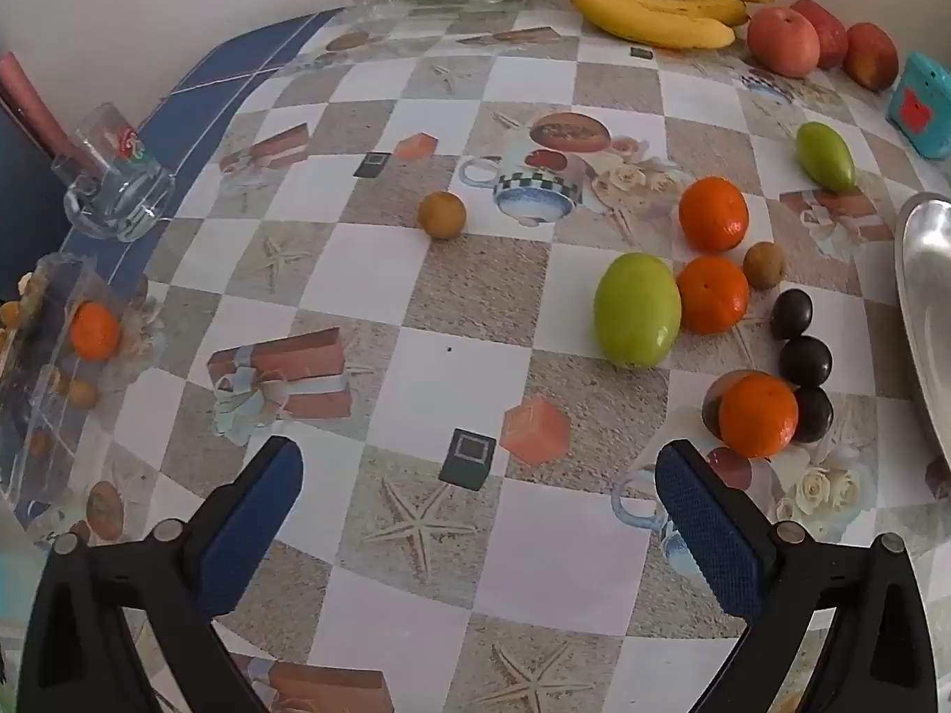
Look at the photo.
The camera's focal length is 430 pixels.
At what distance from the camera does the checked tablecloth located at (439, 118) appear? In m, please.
0.289 m from the camera.
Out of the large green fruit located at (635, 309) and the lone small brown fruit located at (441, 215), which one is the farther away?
The lone small brown fruit is the more distant one.
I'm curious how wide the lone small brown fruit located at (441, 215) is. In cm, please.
Close to 2.7 cm.
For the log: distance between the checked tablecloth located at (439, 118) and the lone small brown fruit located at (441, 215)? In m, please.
They're about 0.114 m apart.
